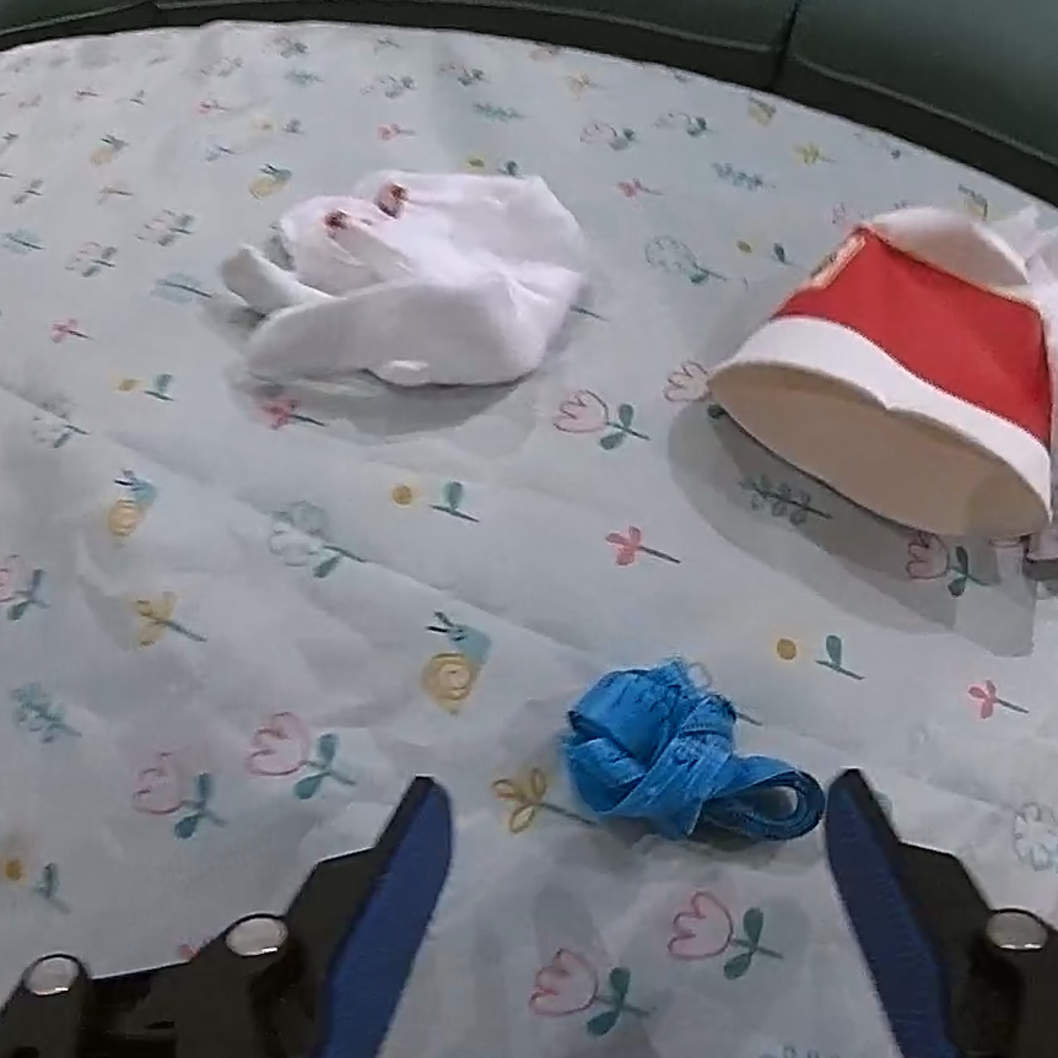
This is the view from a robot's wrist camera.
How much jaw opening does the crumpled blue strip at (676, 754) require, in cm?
2.8 centimetres, roughly.
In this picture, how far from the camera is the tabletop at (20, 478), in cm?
Roughly 16.1 centimetres from the viewpoint.
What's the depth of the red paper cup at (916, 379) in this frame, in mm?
The red paper cup at (916, 379) sits about 167 millimetres away.
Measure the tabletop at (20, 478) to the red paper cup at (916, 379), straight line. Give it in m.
Best guess: 0.243 metres.
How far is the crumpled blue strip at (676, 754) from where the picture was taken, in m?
About 0.135 metres.
